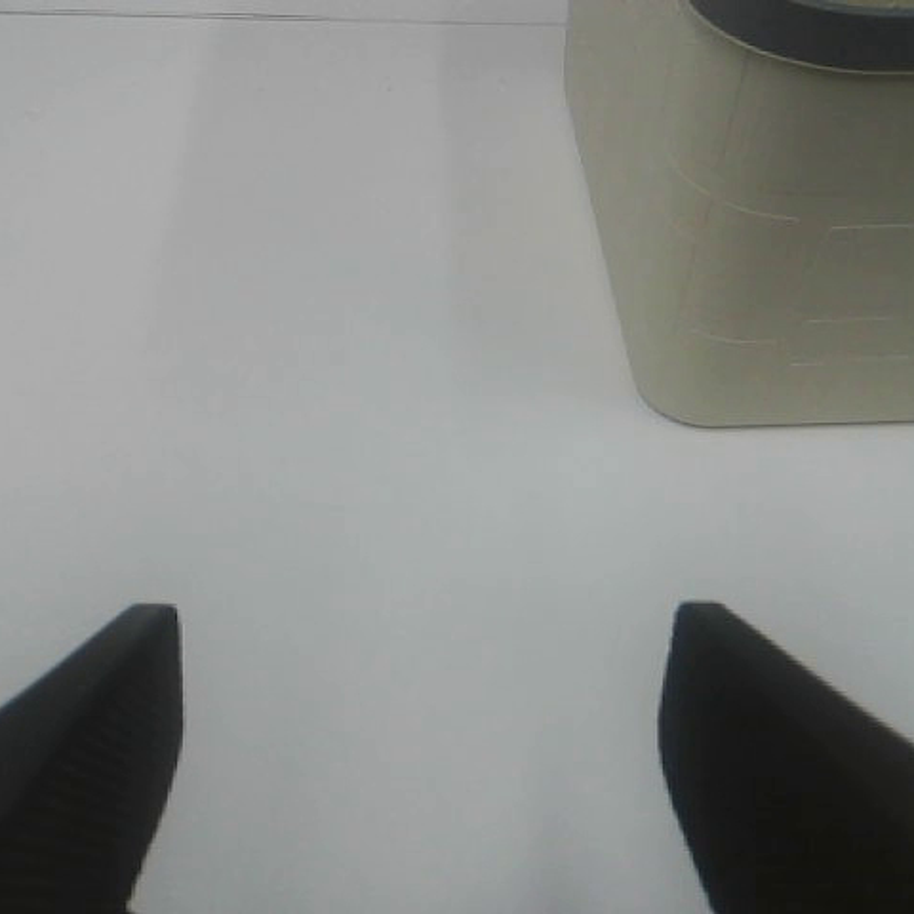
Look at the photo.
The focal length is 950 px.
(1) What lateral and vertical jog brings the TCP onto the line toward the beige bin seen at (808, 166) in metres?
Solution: right by 0.136 meters, then up by 0.038 meters
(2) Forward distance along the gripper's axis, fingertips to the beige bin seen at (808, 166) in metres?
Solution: 0.232 meters
